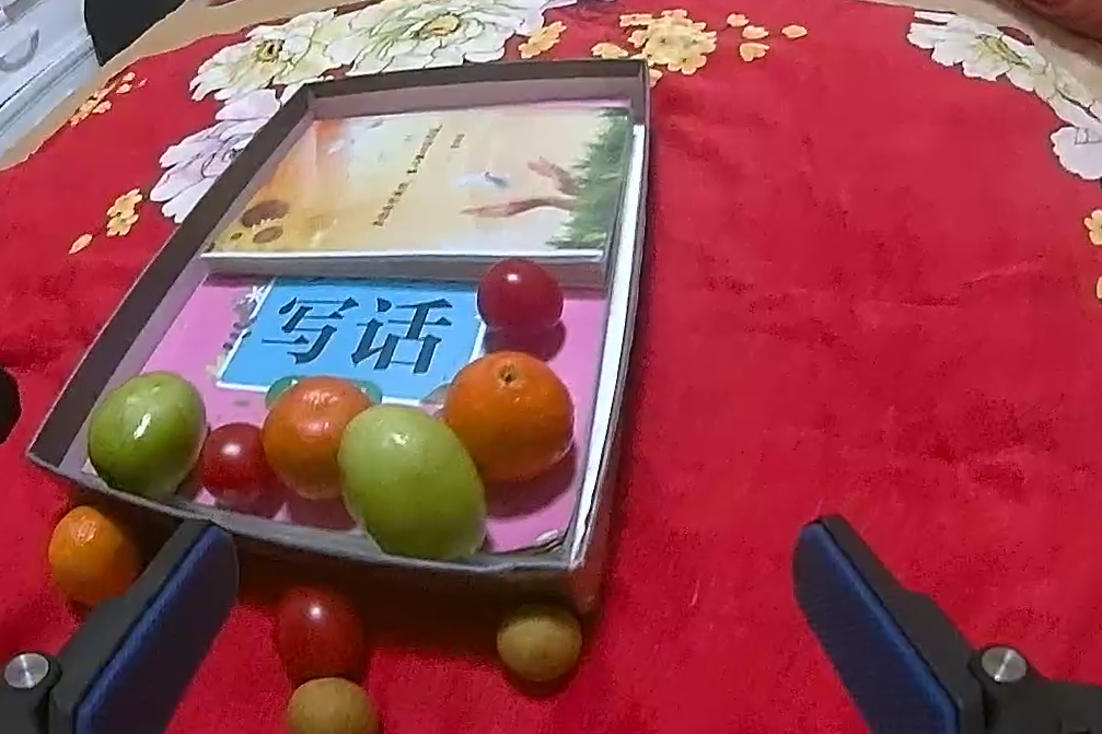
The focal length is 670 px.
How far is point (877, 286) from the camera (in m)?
0.245
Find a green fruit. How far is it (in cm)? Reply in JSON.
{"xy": [414, 490], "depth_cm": 17.8}
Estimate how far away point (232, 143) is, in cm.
42.4
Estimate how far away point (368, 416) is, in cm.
19.0
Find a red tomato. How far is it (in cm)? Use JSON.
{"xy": [316, 633], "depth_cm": 17.6}
